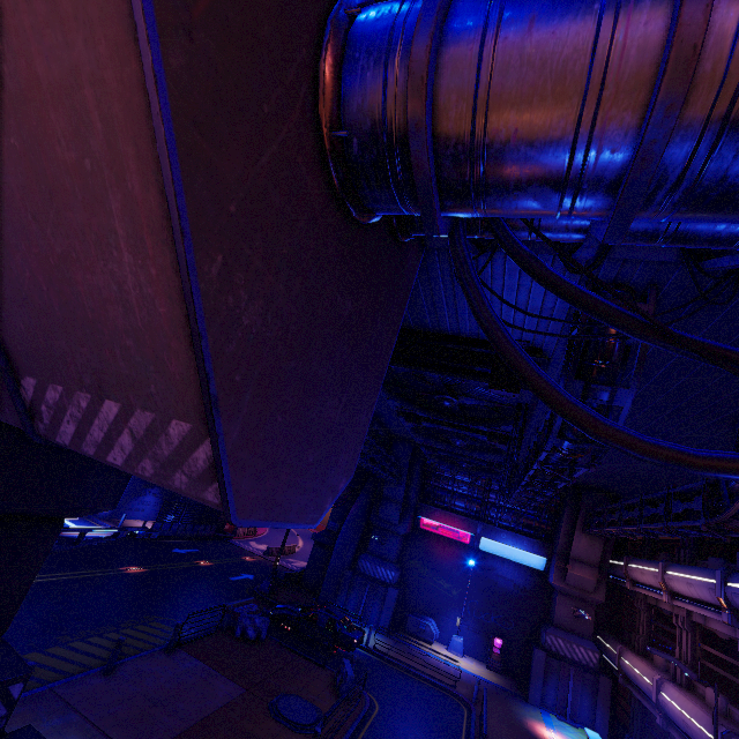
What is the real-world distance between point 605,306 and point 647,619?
1006 inches

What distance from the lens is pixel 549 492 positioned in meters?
13.4

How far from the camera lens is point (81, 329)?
3.04 m

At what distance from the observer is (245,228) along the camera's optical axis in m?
2.60

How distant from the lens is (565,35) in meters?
2.39

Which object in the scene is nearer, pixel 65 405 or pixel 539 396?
pixel 539 396

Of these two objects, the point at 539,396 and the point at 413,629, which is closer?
the point at 539,396

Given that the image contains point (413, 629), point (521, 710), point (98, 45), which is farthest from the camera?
point (413, 629)

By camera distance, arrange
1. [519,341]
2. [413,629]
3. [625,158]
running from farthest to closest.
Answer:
[413,629] → [519,341] → [625,158]

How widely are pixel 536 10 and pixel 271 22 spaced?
177 cm

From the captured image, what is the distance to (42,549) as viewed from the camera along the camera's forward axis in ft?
20.8

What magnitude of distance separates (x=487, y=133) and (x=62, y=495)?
777 centimetres

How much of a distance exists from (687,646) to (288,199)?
23475 mm

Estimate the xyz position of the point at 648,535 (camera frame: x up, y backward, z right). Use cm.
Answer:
(-693, -1545, 1166)

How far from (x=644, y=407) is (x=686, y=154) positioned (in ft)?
34.5

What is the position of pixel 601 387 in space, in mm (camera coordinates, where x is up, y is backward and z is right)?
(-318, -6562, 4112)

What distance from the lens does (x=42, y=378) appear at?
3.61m

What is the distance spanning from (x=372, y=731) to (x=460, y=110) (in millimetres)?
19698

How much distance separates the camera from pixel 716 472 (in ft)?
8.45

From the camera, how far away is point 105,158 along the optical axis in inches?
89.4

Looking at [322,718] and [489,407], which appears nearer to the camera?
[489,407]

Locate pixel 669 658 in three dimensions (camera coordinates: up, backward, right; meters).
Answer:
(-9.83, -12.55, 10.18)

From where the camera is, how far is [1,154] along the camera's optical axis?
2654 millimetres
